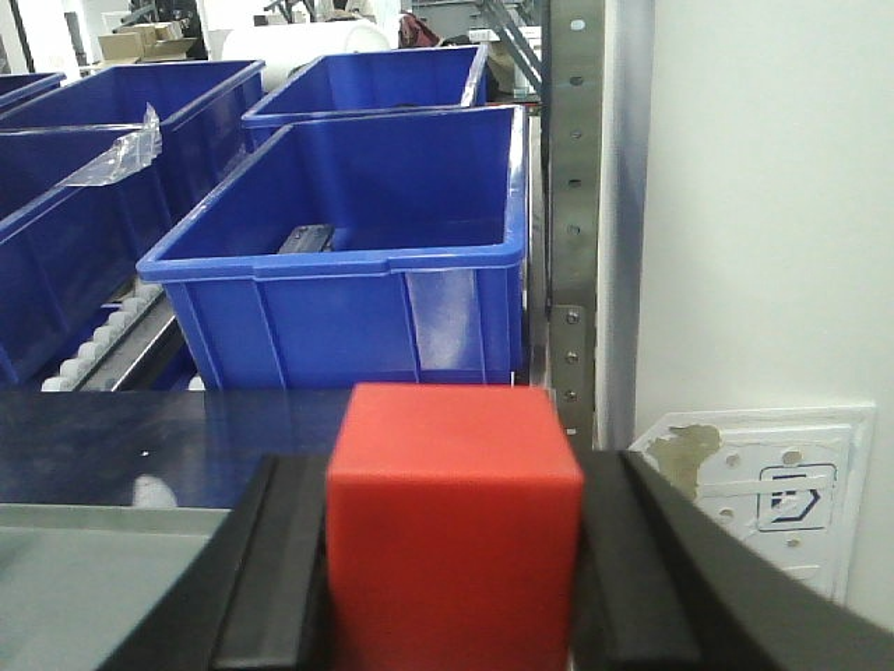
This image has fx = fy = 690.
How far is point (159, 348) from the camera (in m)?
0.78
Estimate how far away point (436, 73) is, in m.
1.36
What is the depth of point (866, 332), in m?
0.78
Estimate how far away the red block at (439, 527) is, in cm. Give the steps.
Actual size ≈ 3.1 cm
Opposite edges: (327, 527), (577, 527)
Size in pixels = 577 - 327 = 250 px
Distance from the camera = focal length × actual size / size in pixels = 690 × 3.1 / 250 = 8.6 cm
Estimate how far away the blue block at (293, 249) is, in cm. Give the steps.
Actual size ≈ 34.4 cm
Opposite edges: (148, 253), (525, 244)
Size in pixels = √((525 - 148)² + (253 - 244)²) = 377 px
Distance from the camera = focal length × actual size / size in pixels = 690 × 34.4 / 377 = 63.0 cm
